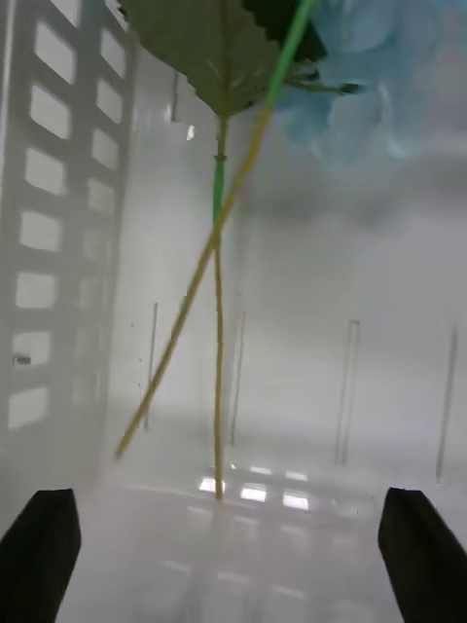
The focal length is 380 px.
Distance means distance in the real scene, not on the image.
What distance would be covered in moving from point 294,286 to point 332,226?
3.8 centimetres

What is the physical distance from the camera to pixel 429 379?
0.195 metres

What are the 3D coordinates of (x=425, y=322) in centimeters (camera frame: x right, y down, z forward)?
(10.0, 0.6, 19.5)

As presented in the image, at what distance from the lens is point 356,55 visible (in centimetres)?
19.6

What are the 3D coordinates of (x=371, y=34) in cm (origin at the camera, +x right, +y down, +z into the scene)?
(7.2, -14.3, 19.4)

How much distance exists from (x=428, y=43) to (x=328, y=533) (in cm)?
25.9

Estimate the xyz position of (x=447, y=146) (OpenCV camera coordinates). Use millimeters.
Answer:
(110, -84, 192)

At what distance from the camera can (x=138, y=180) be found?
0.222 meters

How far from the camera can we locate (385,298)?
0.199 metres

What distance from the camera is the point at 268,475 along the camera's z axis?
21.1 centimetres

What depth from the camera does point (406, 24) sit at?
19.2 cm

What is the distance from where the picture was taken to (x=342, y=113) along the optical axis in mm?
199

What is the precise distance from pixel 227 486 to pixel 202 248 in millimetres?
134

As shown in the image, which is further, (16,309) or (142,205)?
(142,205)

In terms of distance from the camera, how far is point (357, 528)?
199 mm

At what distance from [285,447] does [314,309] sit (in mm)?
78

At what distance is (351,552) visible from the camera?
19.2 centimetres

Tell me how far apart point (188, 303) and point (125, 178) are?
8.2cm

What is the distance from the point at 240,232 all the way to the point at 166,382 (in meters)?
0.095

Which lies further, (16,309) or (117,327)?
(117,327)
